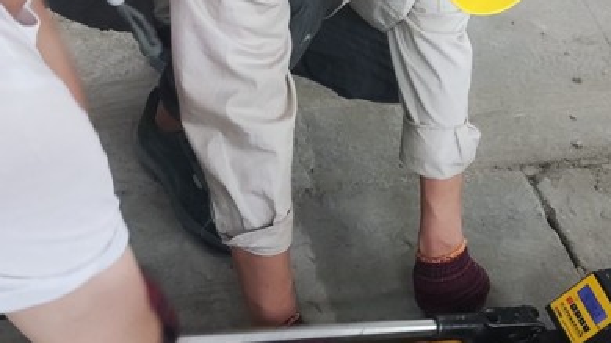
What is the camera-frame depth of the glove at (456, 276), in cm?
105.2
